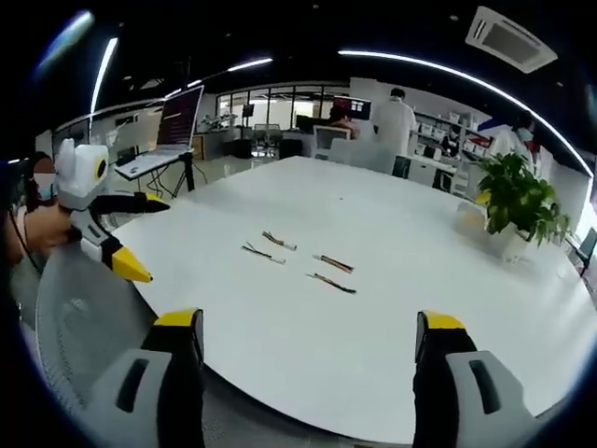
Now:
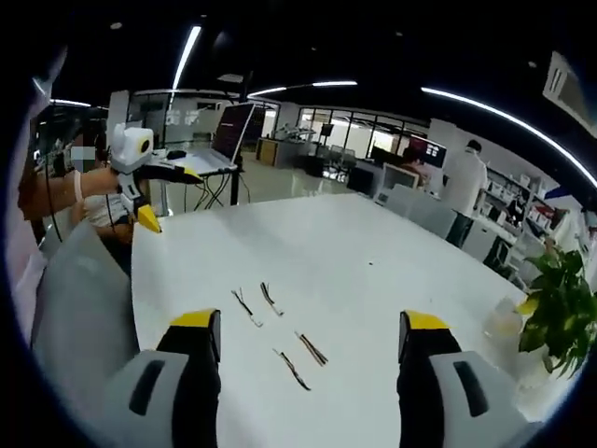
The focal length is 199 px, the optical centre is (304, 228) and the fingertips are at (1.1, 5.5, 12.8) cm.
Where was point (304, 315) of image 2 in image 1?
[312, 242]
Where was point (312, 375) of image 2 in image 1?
[349, 281]
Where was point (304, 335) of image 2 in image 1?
[324, 255]
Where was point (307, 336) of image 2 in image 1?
[326, 255]
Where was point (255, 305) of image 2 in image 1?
[268, 250]
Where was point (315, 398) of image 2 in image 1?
[363, 296]
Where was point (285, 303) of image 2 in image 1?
[292, 239]
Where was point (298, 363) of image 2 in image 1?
[332, 276]
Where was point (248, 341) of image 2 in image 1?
[278, 276]
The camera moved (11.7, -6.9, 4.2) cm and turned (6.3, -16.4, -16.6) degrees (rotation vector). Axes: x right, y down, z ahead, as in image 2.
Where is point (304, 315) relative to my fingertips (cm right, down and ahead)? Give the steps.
Same point in image 1: (312, 242)
Lens distortion: small
With the camera's turn undone = (312, 242) rotated by (-6.3, 16.4, 16.6) degrees = (363, 276)
Shift in x = 363 - 304 = 59 px
Pixels from centre = 363 - 304 = 59 px
Depth = (focal length * move right - pixels from centre * move ahead) / shift = (199 * 11.7 - 59 * 4.2) / 59 = (2328.3 - 247.8) / 59 = 2080.5 / 59 = 35.3 cm
Right of the camera ≈ 0.0 cm
Down from the camera ≈ 16.5 cm
Offset = (right, down, depth) - fingertips = (0.0, 16.5, 35.3) - (1.1, 5.5, 12.8) = (-1.1, 11.0, 22.5) cm
Would closing now pinch that exact spot? no
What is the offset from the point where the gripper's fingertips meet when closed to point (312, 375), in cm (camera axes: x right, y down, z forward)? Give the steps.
Same point in image 1: (349, 281)
Lens distortion: noticeable, but triangulation still works here
With the camera's turn undone = (349, 281) rotated by (-6.3, 16.4, 16.6) degrees = (393, 334)
Shift in x = 393 - 312 = 81 px
Pixels from centre = 393 - 304 = 89 px
Depth = (focal length * move right - pixels from centre * move ahead) / shift = (199 * 11.7 - 89 * 4.2) / 81 = (2328.3 - 373.8) / 81 = 1954.5 / 81 = 24.1 cm
Right of the camera ≈ 1.3 cm
Down from the camera ≈ 22.4 cm
Offset = (right, down, depth) - fingertips = (1.3, 22.4, 24.1) - (1.1, 5.5, 12.8) = (0.2, 16.9, 11.3) cm
Would closing now pinch that exact spot? no
